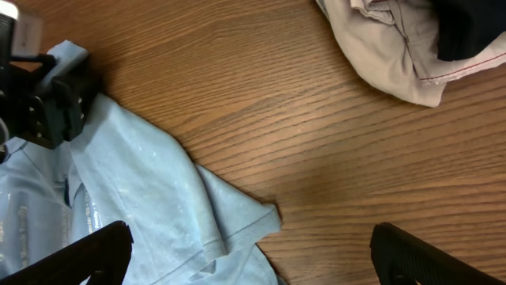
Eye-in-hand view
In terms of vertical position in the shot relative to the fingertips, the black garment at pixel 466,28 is further up.
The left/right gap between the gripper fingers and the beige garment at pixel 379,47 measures 10.8cm right.
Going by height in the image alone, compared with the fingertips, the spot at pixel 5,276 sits lower.
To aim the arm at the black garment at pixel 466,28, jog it 13.3cm right and 6.9cm up.
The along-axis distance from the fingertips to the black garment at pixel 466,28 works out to 10.0cm.
